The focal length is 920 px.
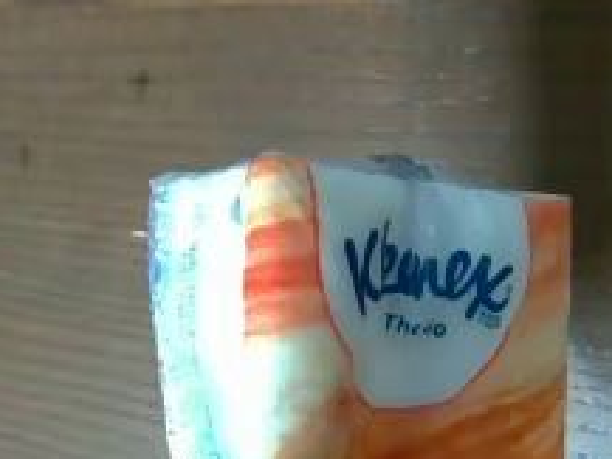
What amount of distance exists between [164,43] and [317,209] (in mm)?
130

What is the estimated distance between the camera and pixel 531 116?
17.8cm

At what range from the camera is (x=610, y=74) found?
172 mm

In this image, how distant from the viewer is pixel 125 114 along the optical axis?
212 millimetres

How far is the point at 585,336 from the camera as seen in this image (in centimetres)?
17.8

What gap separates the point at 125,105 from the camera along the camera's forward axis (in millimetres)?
212

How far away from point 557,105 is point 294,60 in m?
0.055

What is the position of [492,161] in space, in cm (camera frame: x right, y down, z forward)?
(3.6, -1.3, 18.2)

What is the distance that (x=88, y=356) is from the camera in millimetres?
222

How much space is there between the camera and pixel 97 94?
214 mm

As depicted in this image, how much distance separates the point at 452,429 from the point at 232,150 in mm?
114

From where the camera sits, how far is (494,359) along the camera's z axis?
105mm

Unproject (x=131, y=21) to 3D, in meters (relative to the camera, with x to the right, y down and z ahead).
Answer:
(-0.040, -0.048, 0.210)

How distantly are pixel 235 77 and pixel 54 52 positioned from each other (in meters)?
0.049

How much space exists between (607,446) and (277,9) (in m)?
0.111

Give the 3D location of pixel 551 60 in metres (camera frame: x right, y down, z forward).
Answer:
(0.046, -0.032, 0.176)

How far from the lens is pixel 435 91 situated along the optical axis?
7.28 inches

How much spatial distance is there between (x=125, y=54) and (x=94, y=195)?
34 mm
